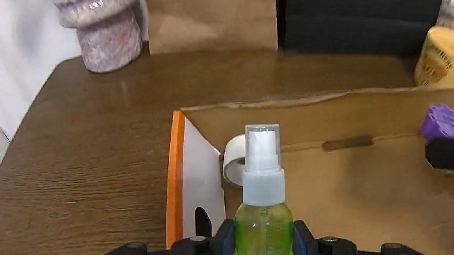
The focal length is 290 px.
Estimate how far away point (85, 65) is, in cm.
40.6
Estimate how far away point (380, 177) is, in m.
0.272
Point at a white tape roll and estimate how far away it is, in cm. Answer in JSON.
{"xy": [233, 161], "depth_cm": 24.9}
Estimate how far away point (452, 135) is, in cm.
15.5
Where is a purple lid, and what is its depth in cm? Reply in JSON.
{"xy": [449, 126], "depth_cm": 15.9}
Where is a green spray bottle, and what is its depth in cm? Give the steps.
Pixel: (263, 246)
Endpoints: (235, 214), (292, 216)
Size in the image = sqrt((292 - 235)^2 + (216 - 214)^2) = 57 px
Real size: about 2.8 cm
Depth = focal length * real size / size in the image = 290 * 2.8 / 57 = 14.2 cm
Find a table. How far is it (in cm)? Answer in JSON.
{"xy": [73, 149], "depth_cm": 30.2}
